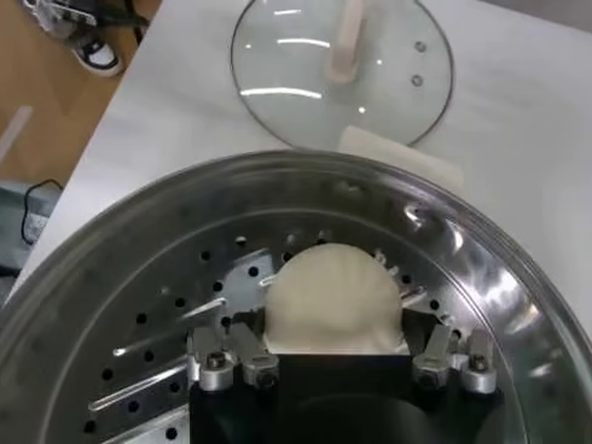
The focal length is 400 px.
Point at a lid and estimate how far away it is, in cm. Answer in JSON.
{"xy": [341, 62], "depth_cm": 44.1}
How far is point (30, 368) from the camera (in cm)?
19.0
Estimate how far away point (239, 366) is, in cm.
15.3
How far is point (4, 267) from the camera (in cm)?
82.3
